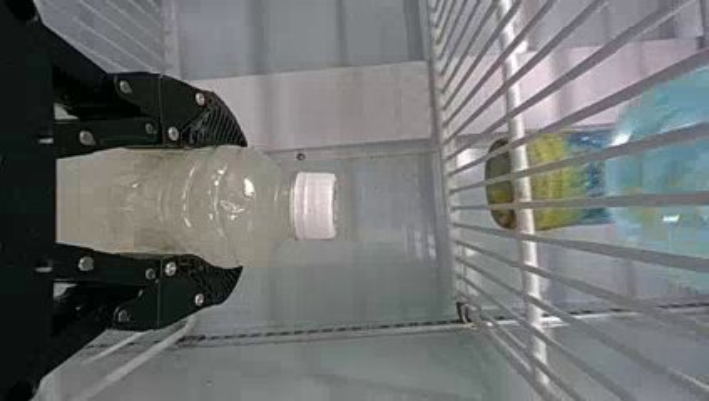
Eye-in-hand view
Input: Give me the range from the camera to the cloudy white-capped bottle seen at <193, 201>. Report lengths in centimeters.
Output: 13.9 cm.
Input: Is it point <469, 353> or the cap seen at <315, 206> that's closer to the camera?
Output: It looks like the cap seen at <315, 206> is nearer.
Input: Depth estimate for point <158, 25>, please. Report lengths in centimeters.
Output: Roughly 39.6 cm.
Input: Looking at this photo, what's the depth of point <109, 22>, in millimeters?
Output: Close to 354 mm.
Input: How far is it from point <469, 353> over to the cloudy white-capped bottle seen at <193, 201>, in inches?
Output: ~9.7 in
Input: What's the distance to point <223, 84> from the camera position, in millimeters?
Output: The camera is 388 mm from point <223, 84>.
